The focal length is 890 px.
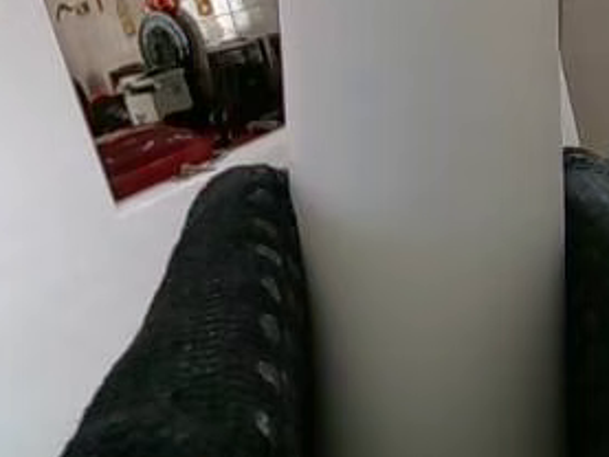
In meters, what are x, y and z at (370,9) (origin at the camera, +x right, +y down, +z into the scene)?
(0.006, -0.020, 0.079)

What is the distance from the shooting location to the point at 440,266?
0.077 metres

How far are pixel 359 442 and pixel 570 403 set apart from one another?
0.064ft

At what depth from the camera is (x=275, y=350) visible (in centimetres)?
6.7

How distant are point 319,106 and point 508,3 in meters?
0.020

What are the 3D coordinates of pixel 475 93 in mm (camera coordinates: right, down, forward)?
(16, -13, 81)

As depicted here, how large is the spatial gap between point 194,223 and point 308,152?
0.059ft

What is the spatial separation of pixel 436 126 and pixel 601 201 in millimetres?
18

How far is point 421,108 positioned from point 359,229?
0.012 meters

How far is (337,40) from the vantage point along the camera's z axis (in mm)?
80

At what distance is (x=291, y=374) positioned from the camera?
68 mm

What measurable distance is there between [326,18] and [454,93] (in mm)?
14

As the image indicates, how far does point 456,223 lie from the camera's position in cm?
7.8

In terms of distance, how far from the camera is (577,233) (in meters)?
0.079

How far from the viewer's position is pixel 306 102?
3.38 inches

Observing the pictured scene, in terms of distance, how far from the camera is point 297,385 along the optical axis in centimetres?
6.9

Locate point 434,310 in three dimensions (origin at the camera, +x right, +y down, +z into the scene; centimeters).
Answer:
(1.1, 0.7, 7.7)

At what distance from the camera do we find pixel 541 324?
0.259 feet
